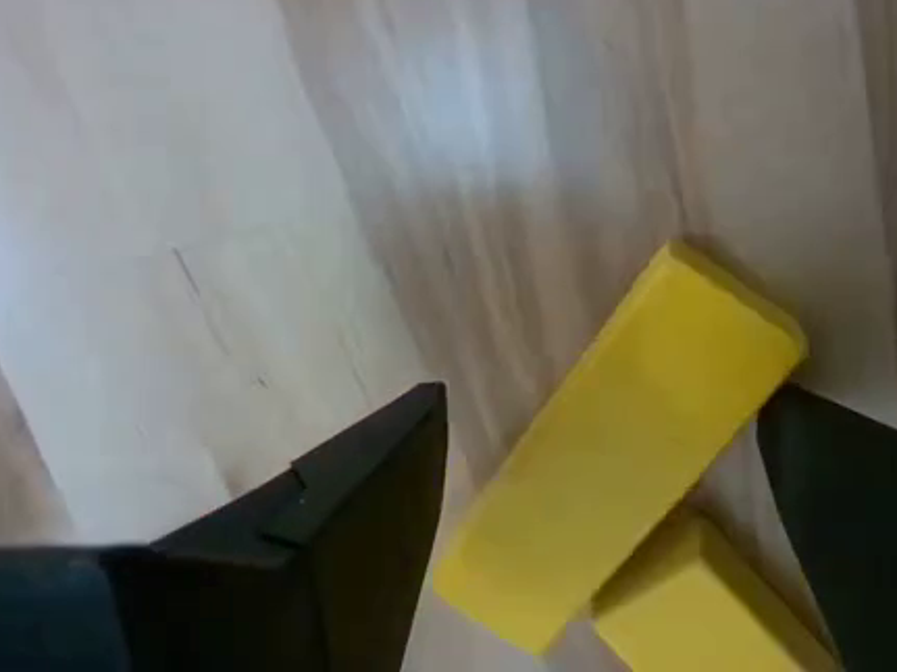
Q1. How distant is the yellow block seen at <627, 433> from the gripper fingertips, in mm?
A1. 5 mm

